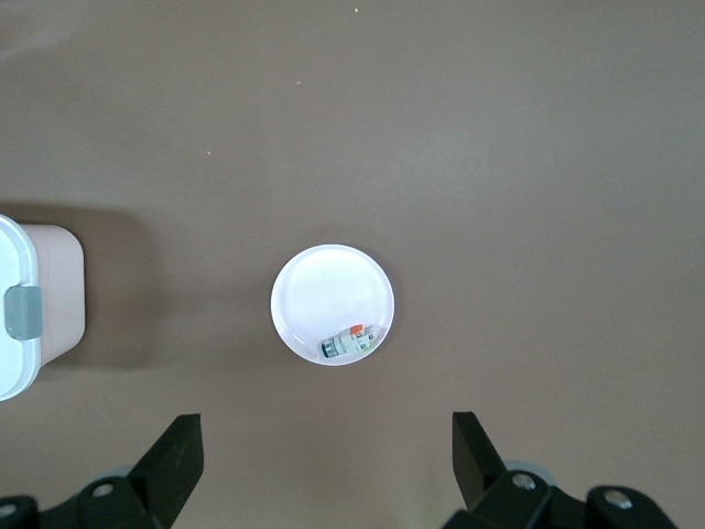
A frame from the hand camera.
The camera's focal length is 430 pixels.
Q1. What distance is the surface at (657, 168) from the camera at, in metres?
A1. 0.615 m

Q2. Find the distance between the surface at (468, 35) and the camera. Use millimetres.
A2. 599 mm

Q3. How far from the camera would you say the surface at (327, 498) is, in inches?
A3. 27.4 in

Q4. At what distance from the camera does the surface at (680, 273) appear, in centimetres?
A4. 63.4 cm

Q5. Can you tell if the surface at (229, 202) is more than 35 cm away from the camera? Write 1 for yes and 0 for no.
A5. 1

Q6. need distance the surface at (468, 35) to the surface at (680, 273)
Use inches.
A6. 18.6 in

